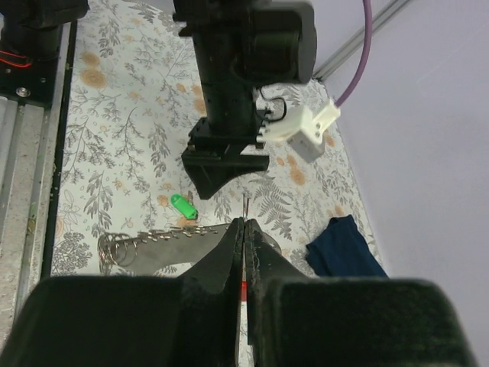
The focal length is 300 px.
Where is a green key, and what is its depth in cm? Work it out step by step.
Location: (184, 206)
Edge pixels: (172, 195), (196, 218)
Span in the image = √((196 - 172)² + (218 - 195)²) = 33 px
Real span ≈ 5.3 cm
Distance from the camera = focal length × real span / span in the image = 300 × 5.3 / 33 = 48.2 cm
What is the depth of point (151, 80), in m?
0.558
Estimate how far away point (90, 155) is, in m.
0.434
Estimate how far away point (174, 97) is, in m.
0.574
